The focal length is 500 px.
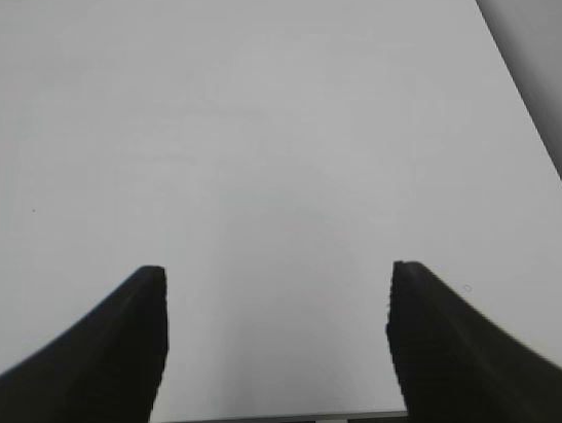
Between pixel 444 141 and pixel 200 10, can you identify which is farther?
pixel 200 10

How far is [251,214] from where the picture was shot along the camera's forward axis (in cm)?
41.3

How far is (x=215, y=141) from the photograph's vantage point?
1.483ft

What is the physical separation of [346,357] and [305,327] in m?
0.035

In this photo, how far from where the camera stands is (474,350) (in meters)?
0.082

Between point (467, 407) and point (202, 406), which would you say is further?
point (202, 406)

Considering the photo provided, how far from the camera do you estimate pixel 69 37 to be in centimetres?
50.9

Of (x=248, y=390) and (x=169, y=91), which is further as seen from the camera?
(x=169, y=91)

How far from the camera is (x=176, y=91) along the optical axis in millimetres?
482

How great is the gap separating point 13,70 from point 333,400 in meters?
0.409

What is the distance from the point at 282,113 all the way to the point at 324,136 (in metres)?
0.047

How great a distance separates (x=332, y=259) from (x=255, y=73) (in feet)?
0.717

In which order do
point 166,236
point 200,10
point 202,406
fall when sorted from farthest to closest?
point 200,10 > point 166,236 > point 202,406

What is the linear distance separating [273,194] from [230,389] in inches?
6.34

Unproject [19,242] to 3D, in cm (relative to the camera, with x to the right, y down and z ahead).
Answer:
(-19.5, 2.3, 38.2)

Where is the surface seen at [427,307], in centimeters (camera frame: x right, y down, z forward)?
(2.8, 1.8, 9.6)

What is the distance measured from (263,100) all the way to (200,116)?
6.4 cm

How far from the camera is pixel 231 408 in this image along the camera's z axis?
33.2cm

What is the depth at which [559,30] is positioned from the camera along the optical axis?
499mm

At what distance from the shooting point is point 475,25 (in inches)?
23.06

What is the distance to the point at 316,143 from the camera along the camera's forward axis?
0.463 m

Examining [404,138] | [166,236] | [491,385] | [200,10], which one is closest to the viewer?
[491,385]

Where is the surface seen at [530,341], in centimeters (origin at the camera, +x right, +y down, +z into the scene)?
(18.4, 9.5, 37.6)
